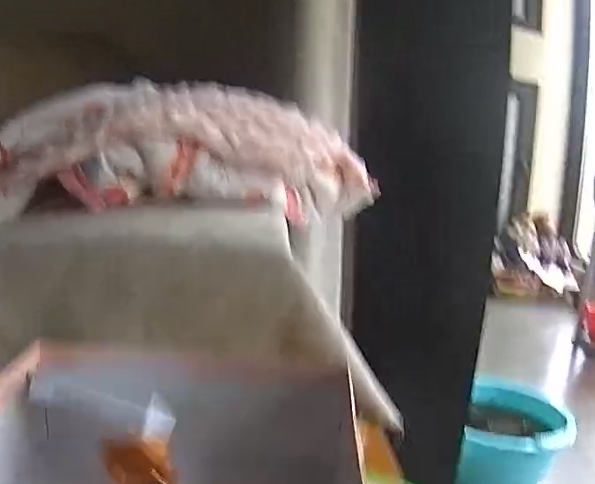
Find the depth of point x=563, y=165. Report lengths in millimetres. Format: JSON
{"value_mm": 3621}

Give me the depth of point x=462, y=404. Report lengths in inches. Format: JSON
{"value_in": 44.5}

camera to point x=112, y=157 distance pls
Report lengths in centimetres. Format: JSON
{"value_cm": 51.7}

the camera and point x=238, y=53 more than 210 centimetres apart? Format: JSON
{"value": false}

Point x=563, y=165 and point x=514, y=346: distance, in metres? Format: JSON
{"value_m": 1.618}

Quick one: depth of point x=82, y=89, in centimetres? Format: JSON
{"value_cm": 108.7}

